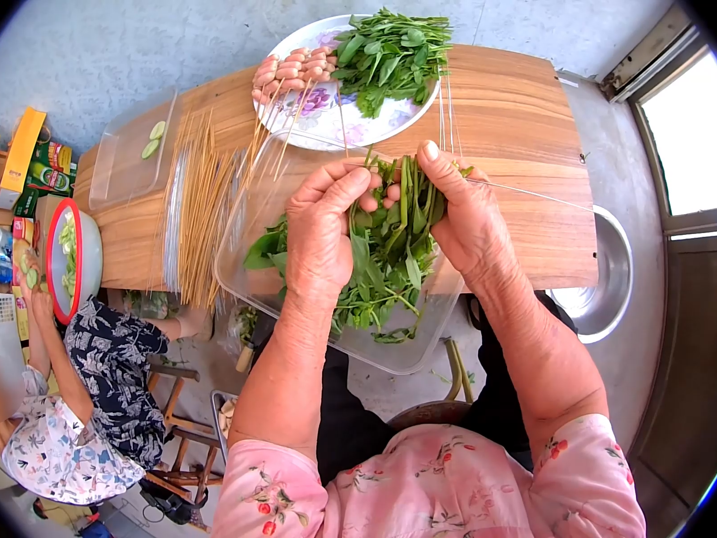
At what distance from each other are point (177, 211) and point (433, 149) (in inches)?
20.98

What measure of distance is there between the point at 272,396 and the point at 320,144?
353 millimetres

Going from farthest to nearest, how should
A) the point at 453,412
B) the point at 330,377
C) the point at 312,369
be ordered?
1. the point at 453,412
2. the point at 330,377
3. the point at 312,369

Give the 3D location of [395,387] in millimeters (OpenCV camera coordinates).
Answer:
(109, 339, 735)

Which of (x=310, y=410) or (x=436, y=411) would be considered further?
(x=436, y=411)

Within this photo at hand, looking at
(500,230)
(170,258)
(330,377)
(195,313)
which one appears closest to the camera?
(500,230)

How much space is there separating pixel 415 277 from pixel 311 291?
0.411 feet

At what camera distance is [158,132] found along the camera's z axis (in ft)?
1.600

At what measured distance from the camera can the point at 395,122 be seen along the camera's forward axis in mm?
417

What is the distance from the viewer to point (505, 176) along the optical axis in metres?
0.399

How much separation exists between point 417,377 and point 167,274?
688 mm

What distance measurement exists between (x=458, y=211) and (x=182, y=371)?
1.053m

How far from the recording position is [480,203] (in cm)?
19.3

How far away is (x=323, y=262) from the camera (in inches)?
8.83

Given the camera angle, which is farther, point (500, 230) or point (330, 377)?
point (330, 377)

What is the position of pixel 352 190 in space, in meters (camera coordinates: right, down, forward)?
(-0.005, -0.063, 0.217)

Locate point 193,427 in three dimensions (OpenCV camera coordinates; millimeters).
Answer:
(-641, 623, 802)

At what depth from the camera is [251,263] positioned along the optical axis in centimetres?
40.6

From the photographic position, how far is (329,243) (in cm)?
22.1

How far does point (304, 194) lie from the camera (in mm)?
230

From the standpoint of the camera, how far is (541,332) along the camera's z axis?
0.662 ft

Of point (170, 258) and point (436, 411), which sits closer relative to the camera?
point (436, 411)

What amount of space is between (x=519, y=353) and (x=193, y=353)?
1000 millimetres
